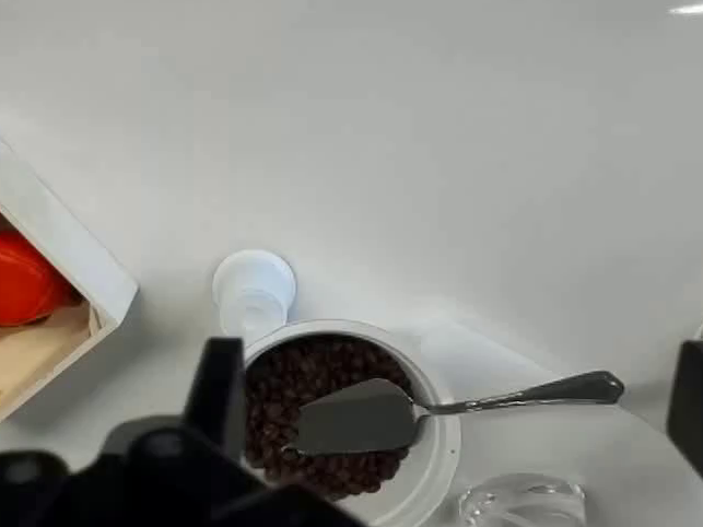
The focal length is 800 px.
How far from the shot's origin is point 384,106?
46.7 cm

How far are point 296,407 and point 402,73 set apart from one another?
213mm

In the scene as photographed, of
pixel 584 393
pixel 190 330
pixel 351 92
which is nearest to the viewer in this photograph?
pixel 584 393

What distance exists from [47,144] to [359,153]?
0.594 ft

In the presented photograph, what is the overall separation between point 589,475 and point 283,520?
50.7cm

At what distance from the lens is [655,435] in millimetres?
549

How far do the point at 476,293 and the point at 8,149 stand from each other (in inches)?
11.56

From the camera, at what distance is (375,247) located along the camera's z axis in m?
0.492

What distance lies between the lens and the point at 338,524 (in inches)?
3.57

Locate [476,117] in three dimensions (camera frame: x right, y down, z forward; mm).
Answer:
(72, -85, 473)

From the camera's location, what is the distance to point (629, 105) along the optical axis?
47.8 cm

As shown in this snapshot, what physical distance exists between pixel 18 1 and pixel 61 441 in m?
0.271

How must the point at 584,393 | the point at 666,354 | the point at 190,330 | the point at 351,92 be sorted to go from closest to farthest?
the point at 584,393
the point at 351,92
the point at 190,330
the point at 666,354

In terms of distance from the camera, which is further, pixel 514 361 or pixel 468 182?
pixel 514 361

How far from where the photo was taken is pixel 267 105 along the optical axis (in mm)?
461

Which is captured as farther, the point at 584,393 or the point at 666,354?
the point at 666,354

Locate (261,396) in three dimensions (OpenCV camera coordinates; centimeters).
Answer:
(-5.7, 8.3, 49.9)

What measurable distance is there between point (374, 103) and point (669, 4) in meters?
0.172

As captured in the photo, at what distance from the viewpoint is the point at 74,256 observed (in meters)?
0.439

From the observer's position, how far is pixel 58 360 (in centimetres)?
45.5

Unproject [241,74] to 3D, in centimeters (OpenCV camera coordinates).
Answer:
(-6.3, -10.7, 45.4)

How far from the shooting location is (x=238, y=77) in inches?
17.88
